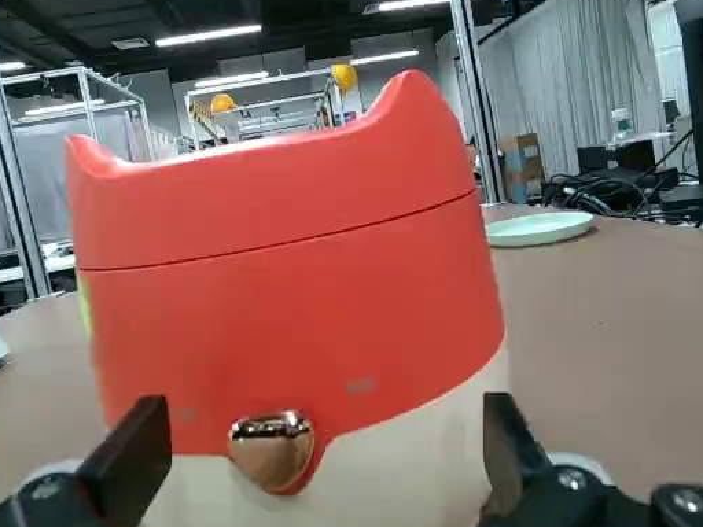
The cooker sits sixteen centimetres from the camera.
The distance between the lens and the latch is sixteen centimetres.
